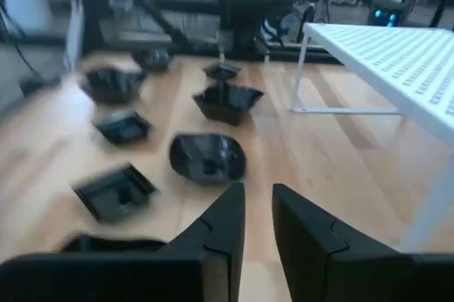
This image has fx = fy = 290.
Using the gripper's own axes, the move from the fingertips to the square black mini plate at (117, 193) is 13 cm to the left, 9 cm down and 16 cm forward.
